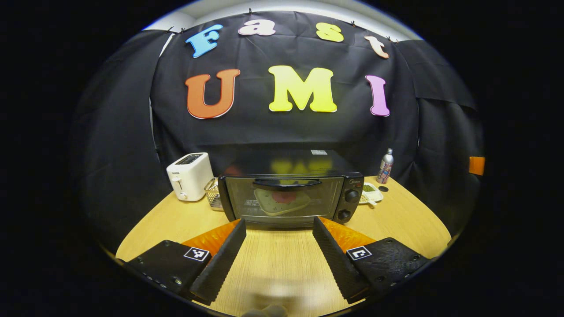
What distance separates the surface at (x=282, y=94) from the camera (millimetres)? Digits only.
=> 569
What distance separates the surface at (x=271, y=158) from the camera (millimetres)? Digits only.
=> 375
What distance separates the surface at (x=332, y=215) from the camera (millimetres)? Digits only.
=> 302
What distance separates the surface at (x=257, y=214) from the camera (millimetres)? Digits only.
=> 313
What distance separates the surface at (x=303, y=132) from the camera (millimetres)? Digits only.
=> 623
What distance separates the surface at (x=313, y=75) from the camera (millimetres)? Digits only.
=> 540
